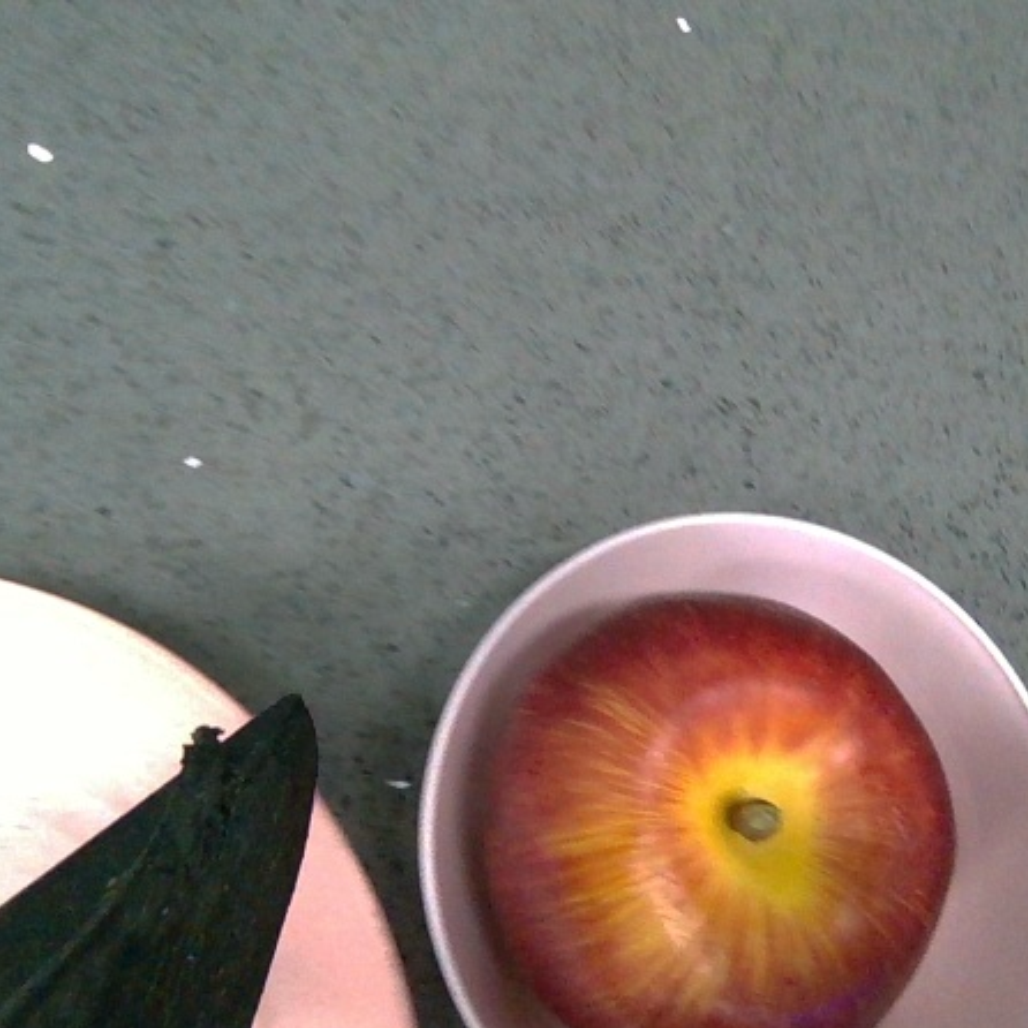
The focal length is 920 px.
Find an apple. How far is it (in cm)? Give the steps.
Pixel: (717, 842)
Opposite edges: (493, 762), (937, 916)
Size in pixels = sqrt((937 - 493)**2 + (916 - 762)**2) = 470 px
Real size ~ 7.4 cm
Distance = focal length * real size / size in pixels = 920 * 7.4 / 470 = 14.5 cm
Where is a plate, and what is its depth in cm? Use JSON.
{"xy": [33, 715], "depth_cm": 18.0}
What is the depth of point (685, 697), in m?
0.14
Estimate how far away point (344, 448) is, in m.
0.23
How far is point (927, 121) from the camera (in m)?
0.31
